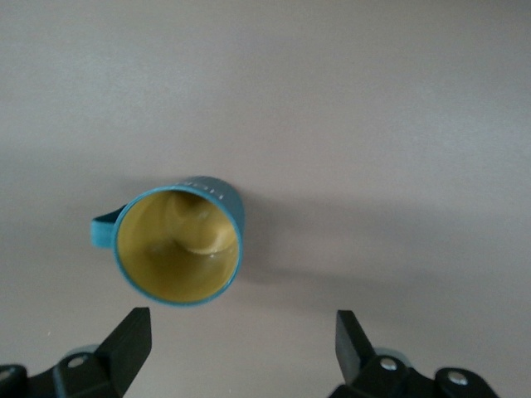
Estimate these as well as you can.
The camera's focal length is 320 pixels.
(1) Is it a move to the right to line the TCP up with the cup at (x=179, y=249)? (Y/N)
Solution: N
(2) Teleop check — nudging the hand 20 cm forward, would it still be short of the cup at (x=179, y=249)? (Y/N)
Solution: N
